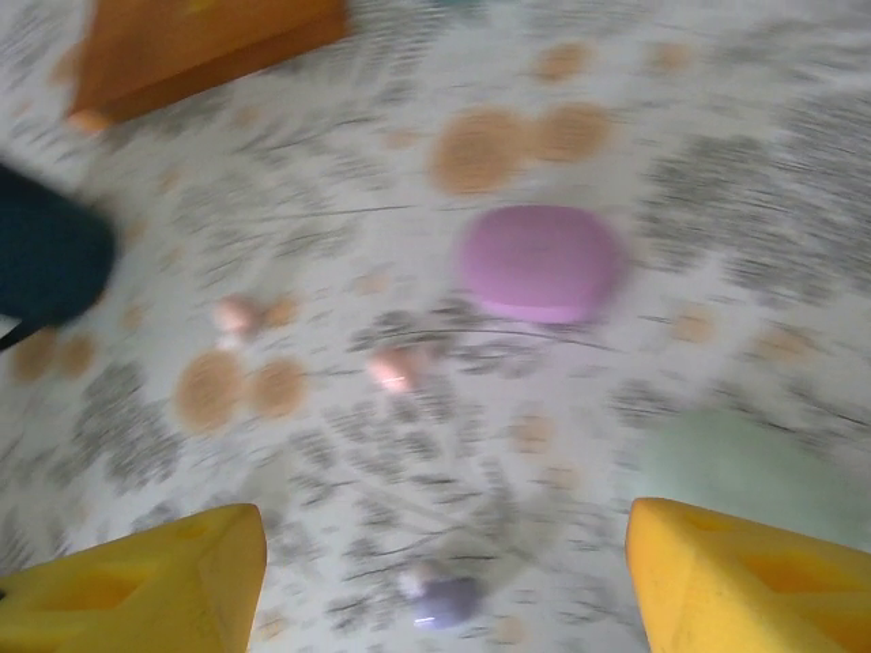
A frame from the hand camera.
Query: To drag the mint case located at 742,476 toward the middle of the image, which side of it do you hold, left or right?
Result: Left
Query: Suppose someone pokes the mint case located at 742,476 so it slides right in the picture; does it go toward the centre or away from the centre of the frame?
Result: Away from the centre
